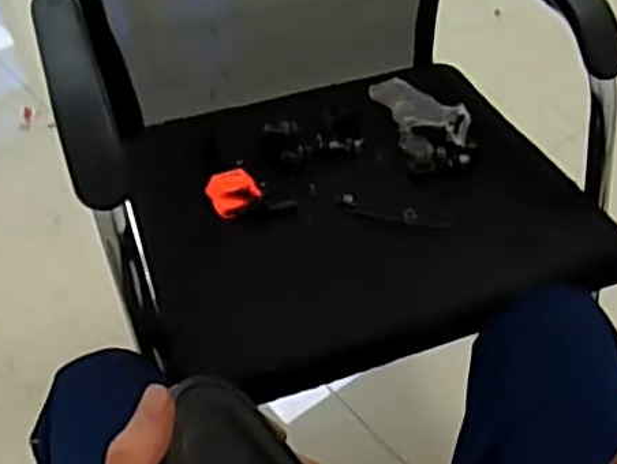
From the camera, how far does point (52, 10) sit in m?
0.790

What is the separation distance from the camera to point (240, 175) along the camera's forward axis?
86.6 cm

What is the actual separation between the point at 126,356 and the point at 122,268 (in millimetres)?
93

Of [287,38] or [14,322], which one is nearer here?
[14,322]

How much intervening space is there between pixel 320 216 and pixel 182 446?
1.707ft

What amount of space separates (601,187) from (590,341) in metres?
0.239

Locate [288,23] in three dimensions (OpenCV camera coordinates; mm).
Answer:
(-35, -395, 1512)

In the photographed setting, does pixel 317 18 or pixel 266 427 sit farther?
pixel 317 18

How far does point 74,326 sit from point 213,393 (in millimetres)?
1028

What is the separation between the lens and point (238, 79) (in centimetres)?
166.6

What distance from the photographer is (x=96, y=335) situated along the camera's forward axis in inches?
51.67

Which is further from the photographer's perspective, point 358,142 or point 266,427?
point 358,142

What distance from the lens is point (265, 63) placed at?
5.118 feet

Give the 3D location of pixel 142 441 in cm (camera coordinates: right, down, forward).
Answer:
(-6.5, 8.3, 31.0)

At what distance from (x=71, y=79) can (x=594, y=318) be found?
1.653 ft

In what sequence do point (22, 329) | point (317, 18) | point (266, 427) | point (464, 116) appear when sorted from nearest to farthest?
1. point (266, 427)
2. point (464, 116)
3. point (22, 329)
4. point (317, 18)

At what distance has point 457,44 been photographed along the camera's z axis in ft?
6.516

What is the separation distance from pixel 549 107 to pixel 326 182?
4.031 ft

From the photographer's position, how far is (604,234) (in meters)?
0.803

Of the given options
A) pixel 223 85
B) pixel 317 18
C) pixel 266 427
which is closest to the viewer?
pixel 266 427

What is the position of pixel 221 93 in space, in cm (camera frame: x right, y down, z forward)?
(-18.8, -30.3, 175.4)

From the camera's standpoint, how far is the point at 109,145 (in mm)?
672

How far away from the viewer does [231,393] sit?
35.9 centimetres
